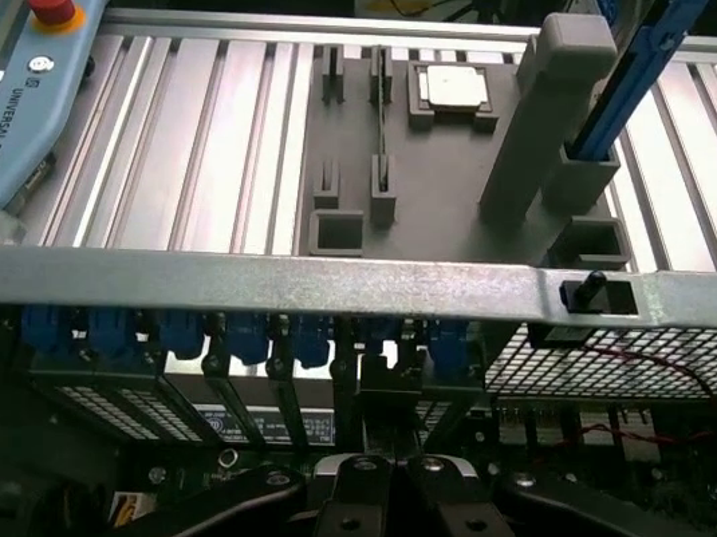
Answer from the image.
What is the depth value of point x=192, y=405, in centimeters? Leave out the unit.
20

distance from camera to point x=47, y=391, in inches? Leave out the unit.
7

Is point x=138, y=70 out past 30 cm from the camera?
Yep

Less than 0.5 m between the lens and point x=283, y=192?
Yep

